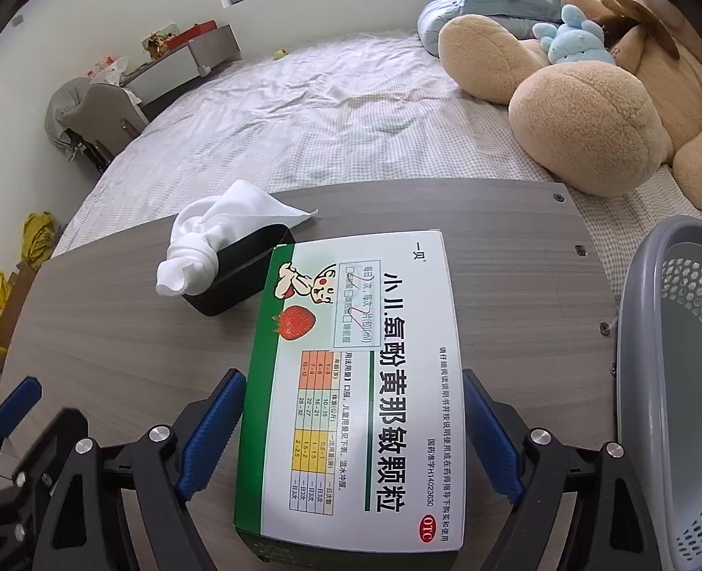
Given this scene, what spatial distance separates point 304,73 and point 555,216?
2.855 ft

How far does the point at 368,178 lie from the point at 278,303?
283mm

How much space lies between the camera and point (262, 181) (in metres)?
0.399

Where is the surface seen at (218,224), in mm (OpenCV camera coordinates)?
(-81, -39, 166)

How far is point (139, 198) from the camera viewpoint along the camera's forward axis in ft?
1.634

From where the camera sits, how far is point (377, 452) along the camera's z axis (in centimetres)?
8.2

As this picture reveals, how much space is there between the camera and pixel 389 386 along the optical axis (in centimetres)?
9.4

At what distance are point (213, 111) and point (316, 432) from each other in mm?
922

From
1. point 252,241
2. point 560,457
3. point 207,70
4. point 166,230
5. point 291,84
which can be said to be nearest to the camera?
point 560,457

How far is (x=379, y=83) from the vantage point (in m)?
0.562

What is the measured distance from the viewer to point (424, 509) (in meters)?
0.068

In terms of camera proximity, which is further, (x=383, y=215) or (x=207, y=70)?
(x=207, y=70)

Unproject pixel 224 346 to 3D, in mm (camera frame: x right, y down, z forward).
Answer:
(-70, 33, 149)

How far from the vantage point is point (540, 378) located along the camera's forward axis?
0.107m

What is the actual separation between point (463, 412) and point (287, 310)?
0.078m

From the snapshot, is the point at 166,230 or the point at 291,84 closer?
the point at 166,230

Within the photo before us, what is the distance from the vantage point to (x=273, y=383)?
0.333 feet

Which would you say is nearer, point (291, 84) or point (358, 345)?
point (358, 345)

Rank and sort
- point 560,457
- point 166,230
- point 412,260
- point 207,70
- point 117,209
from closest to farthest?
point 560,457 → point 412,260 → point 166,230 → point 117,209 → point 207,70

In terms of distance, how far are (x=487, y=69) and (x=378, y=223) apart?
0.459 m

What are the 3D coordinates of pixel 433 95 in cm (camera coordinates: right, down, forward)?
(16.5, -38.4, 48.7)

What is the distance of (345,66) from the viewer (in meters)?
0.694

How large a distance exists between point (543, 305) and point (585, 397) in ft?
0.168
